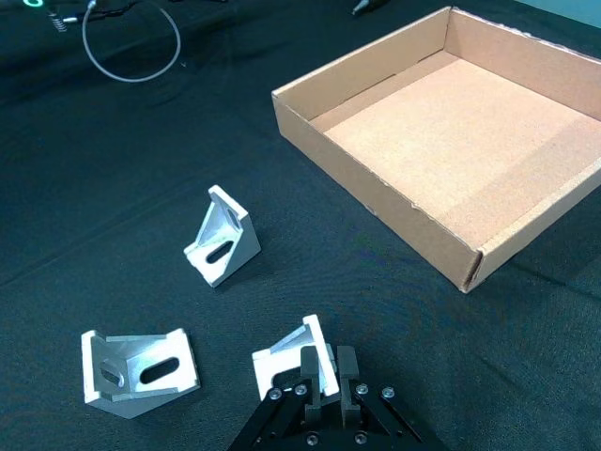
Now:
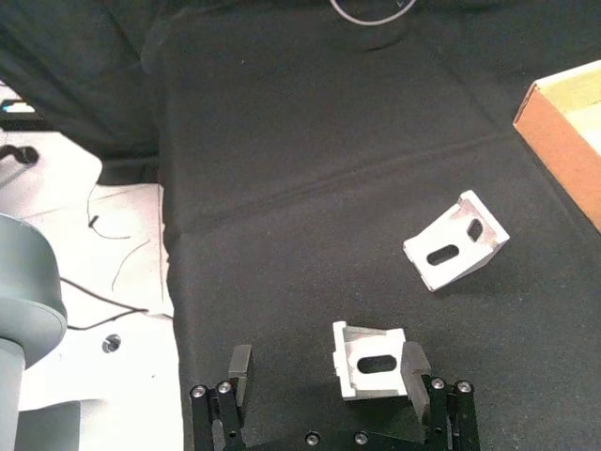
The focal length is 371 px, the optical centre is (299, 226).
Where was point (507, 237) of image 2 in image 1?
[245, 213]
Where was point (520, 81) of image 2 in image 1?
hidden
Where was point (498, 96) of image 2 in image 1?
[267, 115]
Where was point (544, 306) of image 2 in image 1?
[314, 270]
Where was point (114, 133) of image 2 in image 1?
out of view
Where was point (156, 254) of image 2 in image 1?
hidden
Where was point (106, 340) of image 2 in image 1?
out of view
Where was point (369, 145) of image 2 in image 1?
[158, 179]
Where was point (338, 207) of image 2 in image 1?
[128, 239]
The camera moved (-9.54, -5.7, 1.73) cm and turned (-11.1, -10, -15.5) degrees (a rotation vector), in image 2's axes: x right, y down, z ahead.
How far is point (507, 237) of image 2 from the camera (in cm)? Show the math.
In image 1: (245, 213)
Lens distortion: small
With the camera's turn undone = (245, 213) rotated by (11.1, 10, 15.5) degrees = (324, 135)
Shift in x = 324 - 507 = -183 px
Pixels from centre = 324 - 299 = 25 px
Depth = (focal length * move right - pixels from centre * move ahead) / shift = (371 * (-9.54) - 25 * 1.73) / (-183) = (-3539.34 - 43.25) / (-183) = -3582.59 / (-183) = 19.6 cm
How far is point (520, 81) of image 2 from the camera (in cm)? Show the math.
In image 1: hidden, so can't triangulate
Estimated depth: about 30.1 cm
